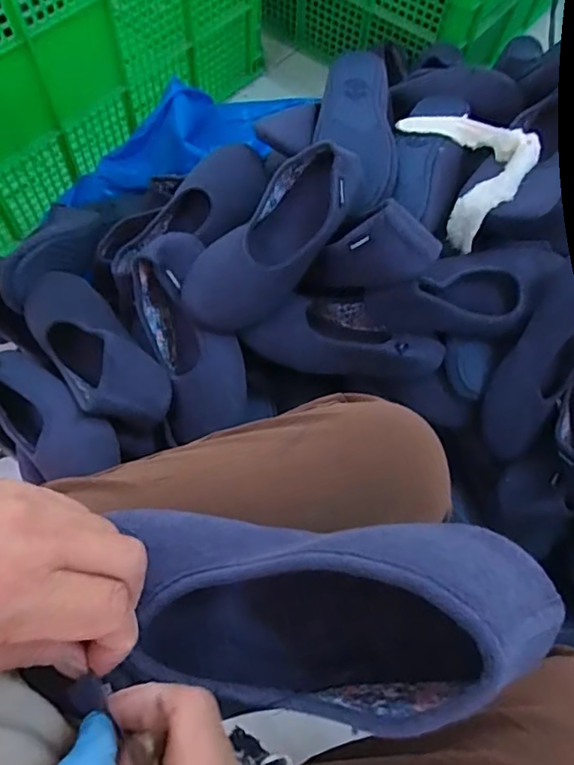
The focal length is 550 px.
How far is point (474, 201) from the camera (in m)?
0.615
